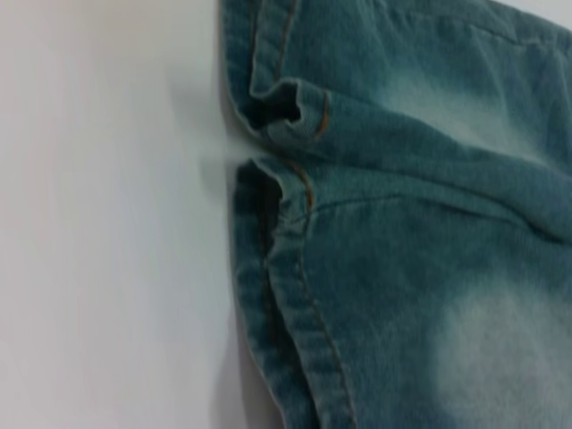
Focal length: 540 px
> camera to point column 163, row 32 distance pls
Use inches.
9.3 in.
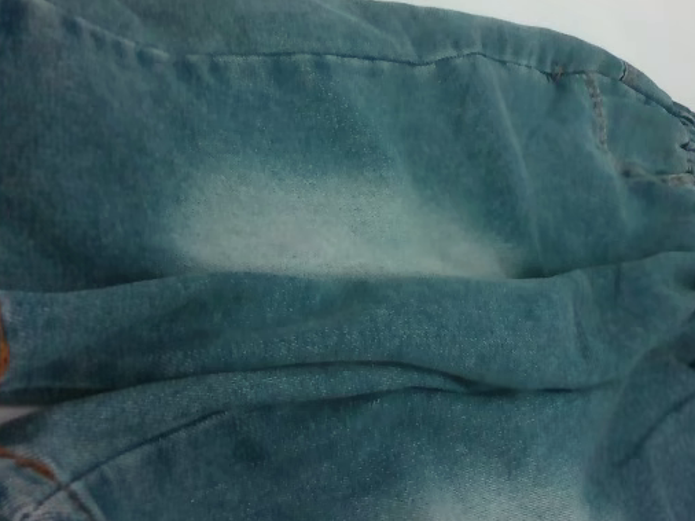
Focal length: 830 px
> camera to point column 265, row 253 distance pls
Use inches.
11.6 in.
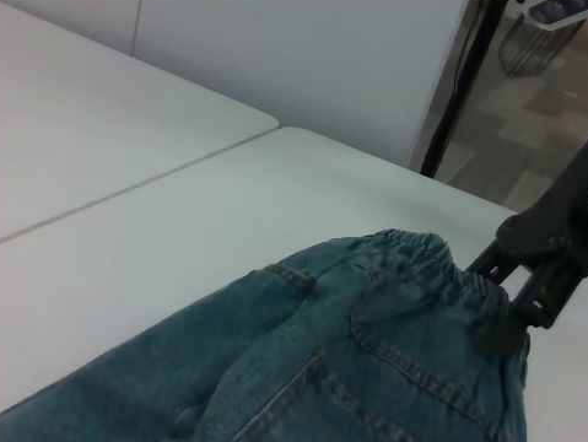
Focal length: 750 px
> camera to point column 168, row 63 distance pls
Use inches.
37.2 in.
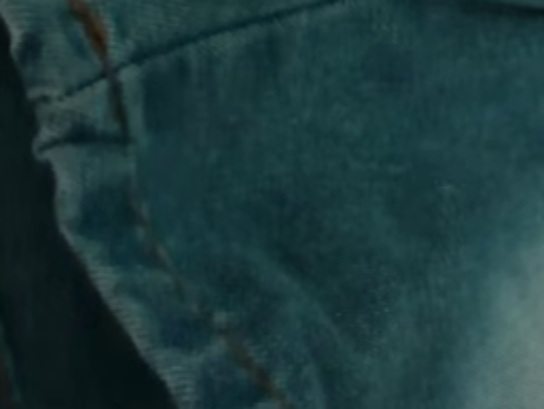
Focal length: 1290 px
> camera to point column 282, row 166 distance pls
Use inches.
8.9 in.
